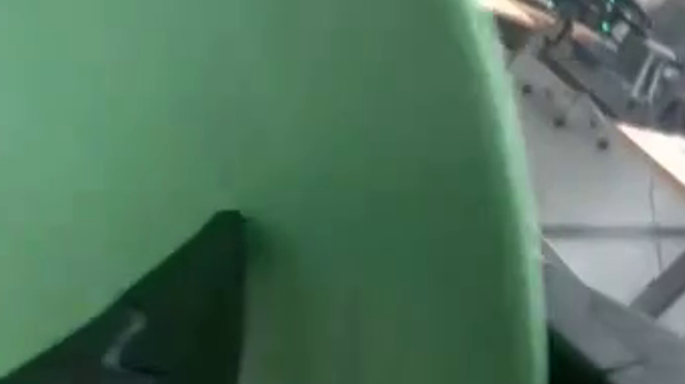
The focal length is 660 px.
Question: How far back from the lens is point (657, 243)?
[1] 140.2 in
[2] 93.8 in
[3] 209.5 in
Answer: [1]

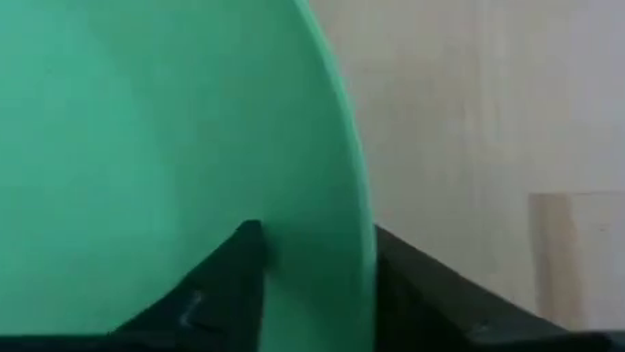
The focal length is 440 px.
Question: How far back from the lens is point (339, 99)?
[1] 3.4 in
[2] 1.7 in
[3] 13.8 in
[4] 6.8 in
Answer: [1]

